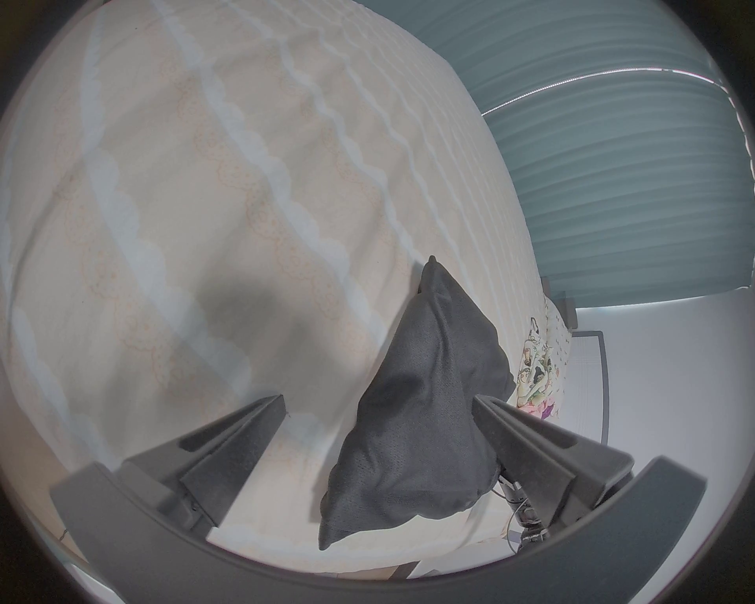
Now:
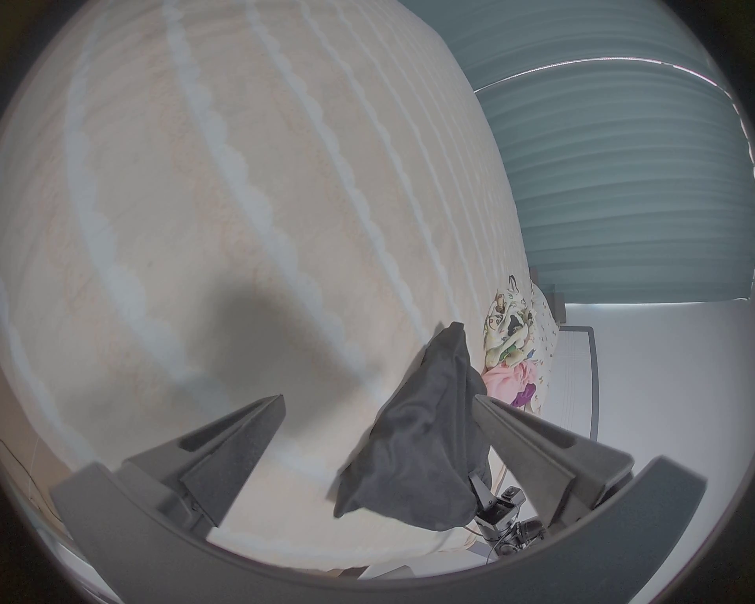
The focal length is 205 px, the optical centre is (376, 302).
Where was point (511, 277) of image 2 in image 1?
[532, 319]
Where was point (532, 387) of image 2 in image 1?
[550, 405]
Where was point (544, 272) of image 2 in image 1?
[554, 280]
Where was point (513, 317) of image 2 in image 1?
[537, 368]
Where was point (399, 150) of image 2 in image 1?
[484, 308]
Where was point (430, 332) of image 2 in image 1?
hidden
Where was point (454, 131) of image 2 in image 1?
[499, 224]
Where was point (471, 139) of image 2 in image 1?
[505, 211]
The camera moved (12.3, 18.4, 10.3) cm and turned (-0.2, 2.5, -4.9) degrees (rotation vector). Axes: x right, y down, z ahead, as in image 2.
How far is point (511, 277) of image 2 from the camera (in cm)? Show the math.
In image 1: (532, 319)
Lens distortion: too large to triangulate
Depth by eye ≈ 57.7 cm
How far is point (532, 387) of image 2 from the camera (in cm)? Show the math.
In image 1: (550, 405)
Lens distortion: too large to triangulate
Depth by eye ≈ 51.1 cm
